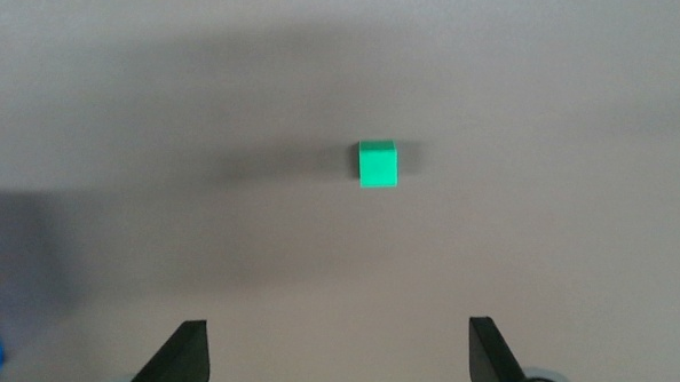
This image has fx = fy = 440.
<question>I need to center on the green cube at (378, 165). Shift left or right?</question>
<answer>right</answer>
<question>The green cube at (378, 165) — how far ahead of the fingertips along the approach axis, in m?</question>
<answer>0.263 metres</answer>
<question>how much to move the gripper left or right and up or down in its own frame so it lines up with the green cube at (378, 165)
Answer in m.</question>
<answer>0.022 metres right / 0.030 metres up</answer>
